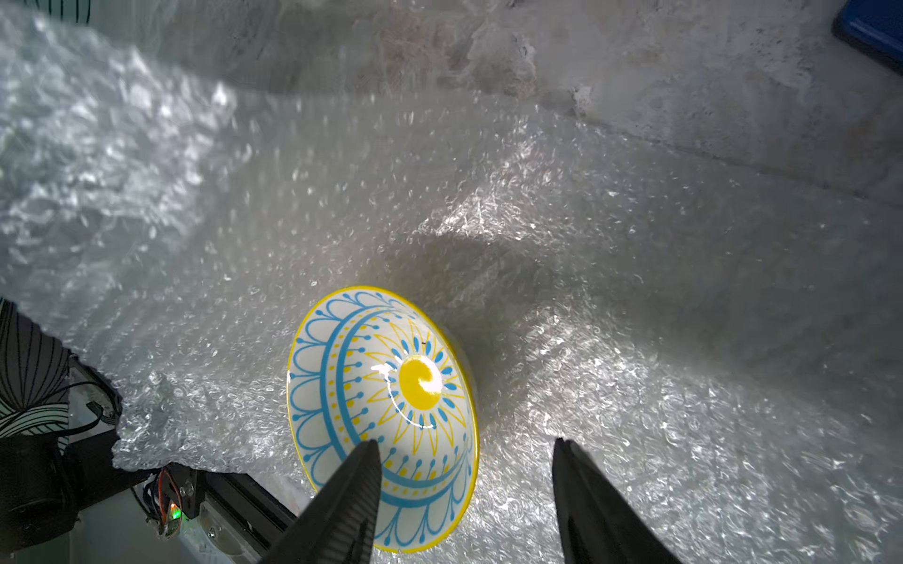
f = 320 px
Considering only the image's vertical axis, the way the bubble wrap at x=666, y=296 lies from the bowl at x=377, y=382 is up.
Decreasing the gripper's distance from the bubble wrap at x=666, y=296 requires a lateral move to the right.
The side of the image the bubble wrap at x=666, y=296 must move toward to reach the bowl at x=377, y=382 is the left.
